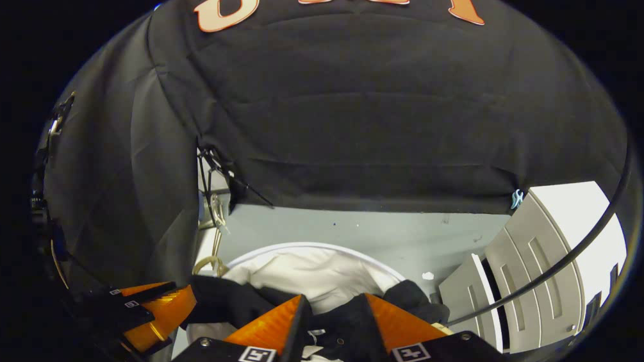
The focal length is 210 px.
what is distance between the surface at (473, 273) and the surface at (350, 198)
about 0.737 metres
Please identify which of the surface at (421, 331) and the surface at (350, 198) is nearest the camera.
the surface at (421, 331)
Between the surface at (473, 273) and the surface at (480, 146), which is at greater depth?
the surface at (480, 146)
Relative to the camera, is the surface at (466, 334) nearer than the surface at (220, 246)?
yes
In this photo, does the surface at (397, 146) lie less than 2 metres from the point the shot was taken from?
yes
